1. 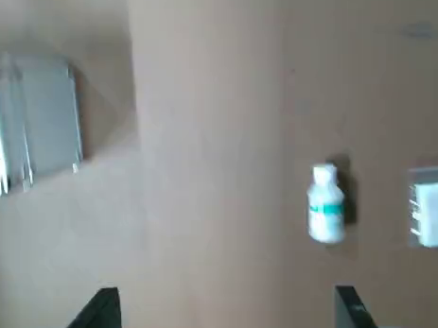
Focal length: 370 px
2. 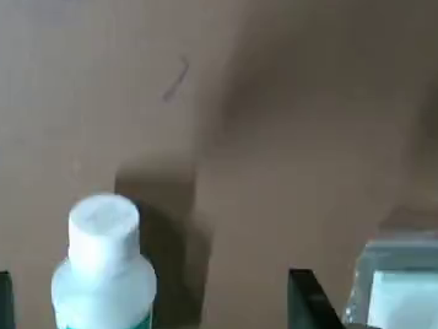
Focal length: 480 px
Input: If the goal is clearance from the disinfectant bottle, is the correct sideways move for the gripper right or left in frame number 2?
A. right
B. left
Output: A.
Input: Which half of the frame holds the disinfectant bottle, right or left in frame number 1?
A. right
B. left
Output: A.
